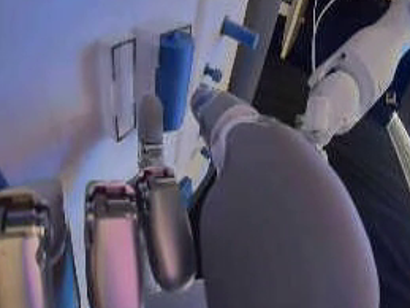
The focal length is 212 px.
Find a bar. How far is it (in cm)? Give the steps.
Pixel: (173, 73)
Edges: (155, 77), (190, 81)
Apparent size = sqrt((190 - 155)**2 + (81 - 77)**2) = 35 px
Actual size ~ 2.5 cm
Depth = focal length * actual size / apparent size = 212 * 2.5 / 35 = 15.1 cm
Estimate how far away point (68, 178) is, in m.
0.124
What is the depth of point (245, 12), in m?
0.307
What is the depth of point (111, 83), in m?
0.115
